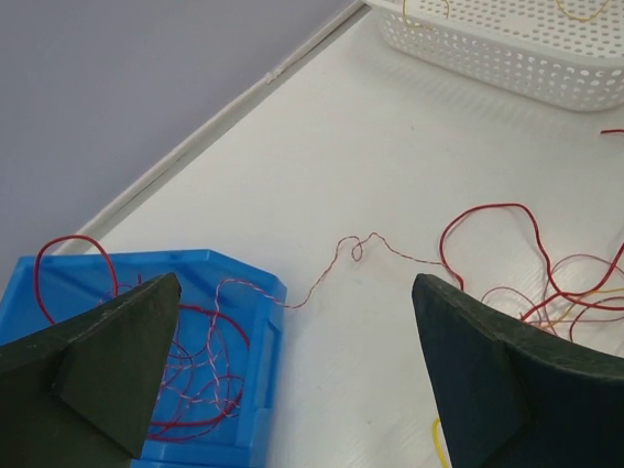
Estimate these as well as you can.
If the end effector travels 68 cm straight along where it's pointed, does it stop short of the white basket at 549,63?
No
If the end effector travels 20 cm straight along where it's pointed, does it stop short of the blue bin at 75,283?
No
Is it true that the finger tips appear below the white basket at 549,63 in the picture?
Yes
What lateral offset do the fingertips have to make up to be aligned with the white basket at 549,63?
21.9 cm right
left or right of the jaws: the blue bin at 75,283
Left
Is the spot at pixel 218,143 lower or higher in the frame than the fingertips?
Higher
